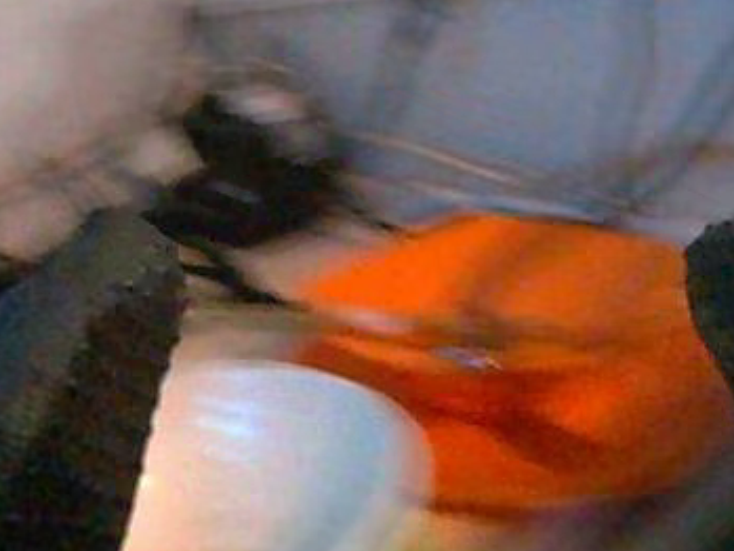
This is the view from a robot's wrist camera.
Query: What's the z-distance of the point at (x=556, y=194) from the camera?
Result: 22.8in
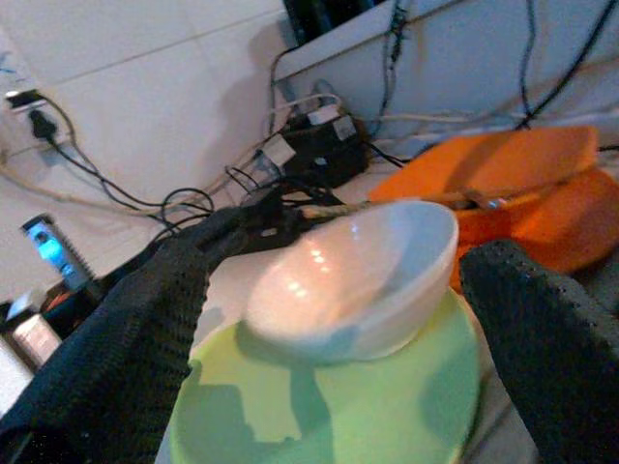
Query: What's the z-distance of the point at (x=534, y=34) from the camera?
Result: 15.8in
